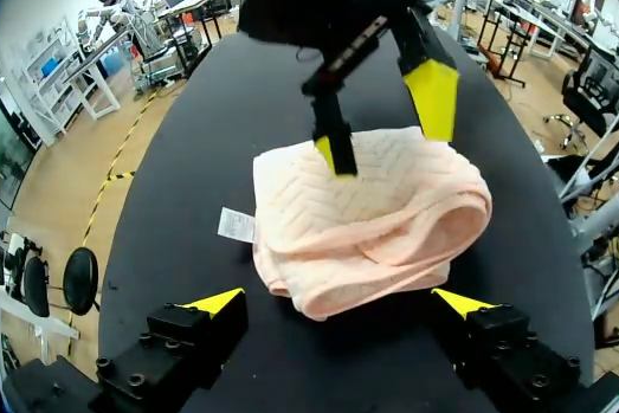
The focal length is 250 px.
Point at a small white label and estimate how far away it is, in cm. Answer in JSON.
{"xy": [234, 225], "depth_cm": 24.0}
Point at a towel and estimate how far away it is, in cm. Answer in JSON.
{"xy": [360, 220], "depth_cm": 19.4}
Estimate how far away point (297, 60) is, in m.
0.450
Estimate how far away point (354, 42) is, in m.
0.144
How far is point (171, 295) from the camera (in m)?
0.221
